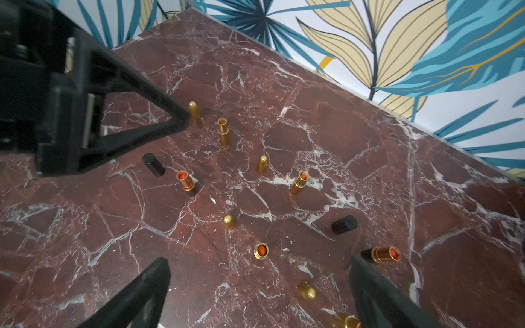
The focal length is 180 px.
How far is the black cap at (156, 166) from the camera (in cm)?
30.2
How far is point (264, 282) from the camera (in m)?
0.28
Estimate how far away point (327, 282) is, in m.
0.28
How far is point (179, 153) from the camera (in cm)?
36.1
